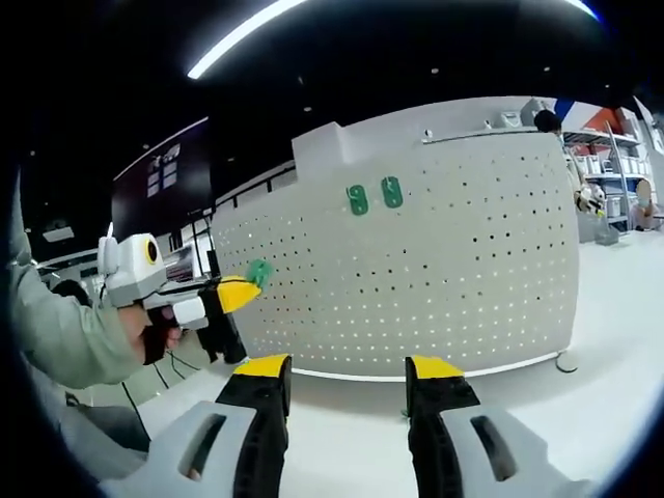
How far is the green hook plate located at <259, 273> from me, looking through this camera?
The depth is 221 mm.
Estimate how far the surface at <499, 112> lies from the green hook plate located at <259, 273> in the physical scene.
3282 mm
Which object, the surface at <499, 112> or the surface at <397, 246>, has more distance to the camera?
The surface at <499, 112> is more distant.
